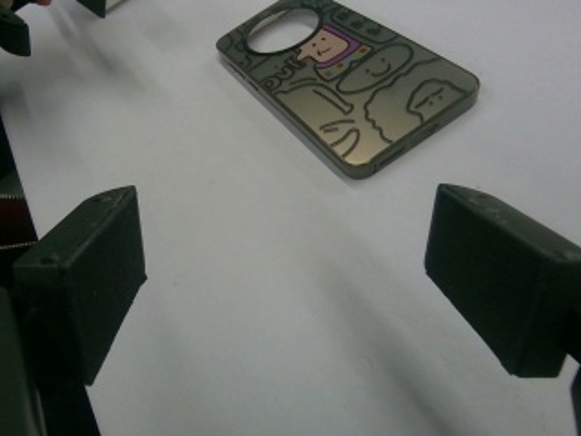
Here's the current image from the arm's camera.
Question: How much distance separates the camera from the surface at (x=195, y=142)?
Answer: 0.234m from the camera.

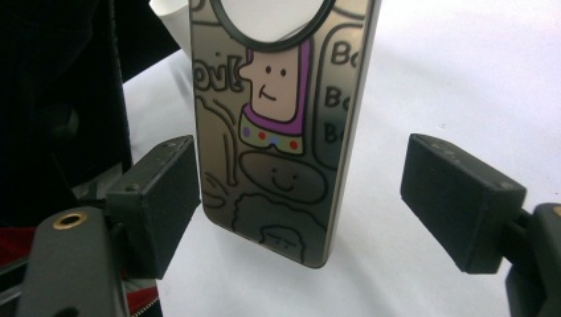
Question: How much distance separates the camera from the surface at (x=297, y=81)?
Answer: 0.109m from the camera.

